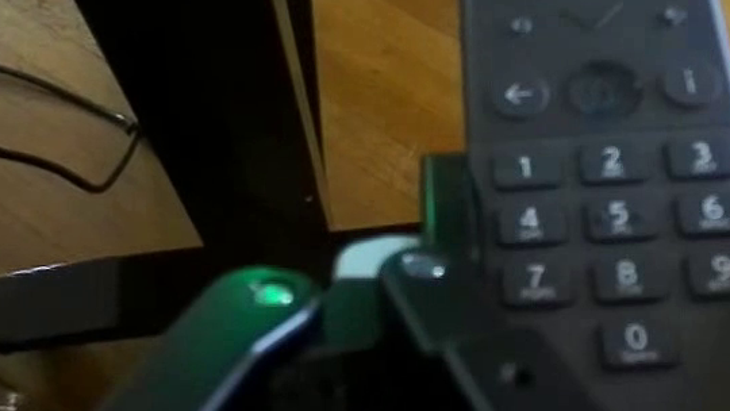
How far back from the lens is the surface at 33,50?
1) 122 cm
2) 64 cm
Answer: 1
What distance separates the surface at 590,406 from the camera?
1) 6 cm
2) 9 cm
3) 4 cm
4) 15 cm
Answer: 2
Distance from camera: which is greater, the surface at 379,152 or the surface at 536,342?
1) the surface at 536,342
2) the surface at 379,152
Answer: 2
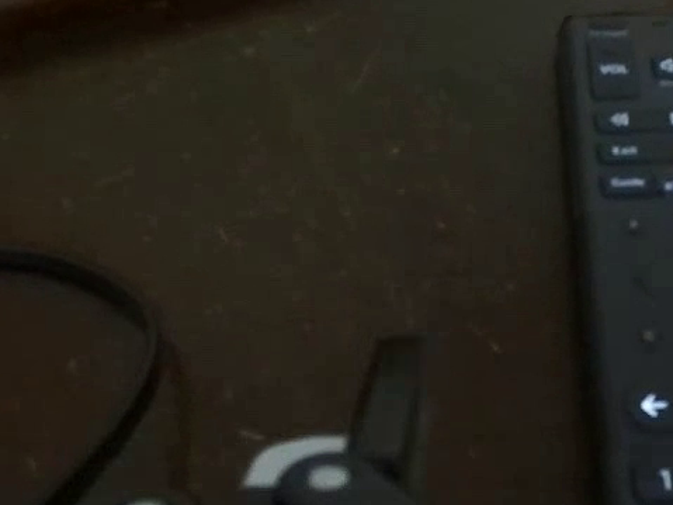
How far back from the lens is the surface at 115,65?
1) 13 cm
2) 27 cm
Answer: 2
What distance separates the surface at 559,432 from the camera?
1) 19 cm
2) 13 cm
Answer: 1
Distance from camera: which is greater, the surface at 481,168 or the surface at 446,453?
1) the surface at 446,453
2) the surface at 481,168
Answer: 2
